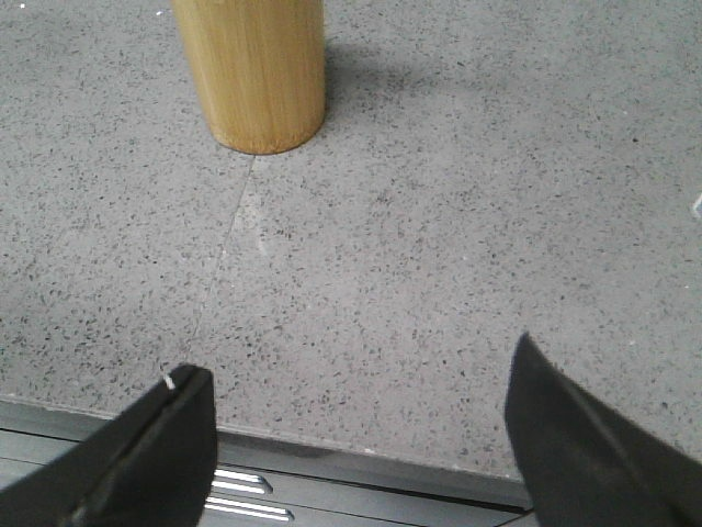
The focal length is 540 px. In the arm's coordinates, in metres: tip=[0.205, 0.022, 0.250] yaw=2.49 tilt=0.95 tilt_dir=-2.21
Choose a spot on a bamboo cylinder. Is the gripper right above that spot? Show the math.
Bamboo cylinder: pixel (255, 52)
Where the gripper would land: (367, 508)
Gap right in the picture ≈ -0.051 m
Gap up in the picture ≈ 0.201 m
Picture right, in the arm's axes = (cos(yaw), sin(yaw)) = (cos(2.49), sin(2.49)) = (-0.795, 0.606)
Picture up, in the arm's axes = (-sin(yaw), cos(yaw)) = (-0.606, -0.795)
Move = gap right * picture right + gap up * picture up = -0.051 * (-0.795, 0.606) + 0.201 * (-0.606, -0.795) = (-0.081, -0.191) m
Goal = tip + move = (0.205, 0.022) + (-0.081, -0.191) = (0.124, -0.169) m
Length of the move = sqrt((-0.081)^2 + (-0.191)^2) = 0.207 m
Lined up (within 0.02 m)? 0.207 >= 0.02, so no
